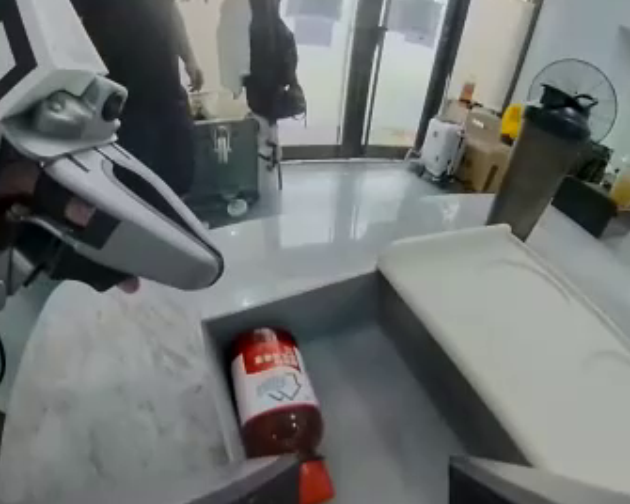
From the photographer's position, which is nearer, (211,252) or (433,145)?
(211,252)

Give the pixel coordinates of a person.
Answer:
(130, 0)

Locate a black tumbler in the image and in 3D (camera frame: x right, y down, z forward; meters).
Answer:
[538, 170], at (0.264, -0.115, 0.286)

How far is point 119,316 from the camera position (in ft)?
0.797

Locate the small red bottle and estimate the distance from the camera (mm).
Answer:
(275,395), 134 mm

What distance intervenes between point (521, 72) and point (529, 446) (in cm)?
371.6

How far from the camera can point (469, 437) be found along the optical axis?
12.7 centimetres

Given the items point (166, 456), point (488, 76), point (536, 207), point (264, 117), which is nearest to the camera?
point (166, 456)

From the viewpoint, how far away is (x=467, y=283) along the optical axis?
16.9cm

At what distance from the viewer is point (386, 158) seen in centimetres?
285.7

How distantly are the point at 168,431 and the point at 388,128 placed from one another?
2958 mm

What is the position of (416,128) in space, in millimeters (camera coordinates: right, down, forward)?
(969, -1279, 2739)

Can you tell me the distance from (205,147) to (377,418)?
1.633 meters

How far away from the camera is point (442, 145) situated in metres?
2.173

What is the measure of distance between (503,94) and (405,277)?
11.878ft

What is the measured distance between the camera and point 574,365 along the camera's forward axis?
11.3 centimetres

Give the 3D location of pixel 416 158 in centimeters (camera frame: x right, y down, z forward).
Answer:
(96.9, -95.6, 272.6)

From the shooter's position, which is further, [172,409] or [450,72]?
[450,72]

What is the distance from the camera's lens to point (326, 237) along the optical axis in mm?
343

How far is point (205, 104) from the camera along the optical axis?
6.617ft
